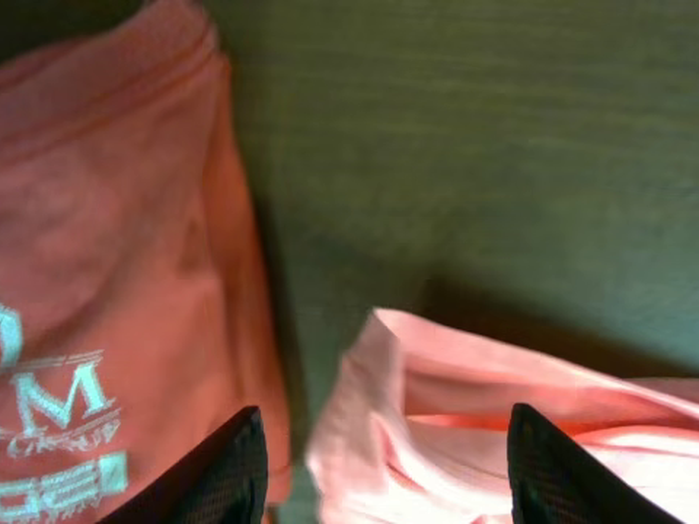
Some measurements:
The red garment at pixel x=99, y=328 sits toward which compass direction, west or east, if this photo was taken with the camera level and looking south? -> east
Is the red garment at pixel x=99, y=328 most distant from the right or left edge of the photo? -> right
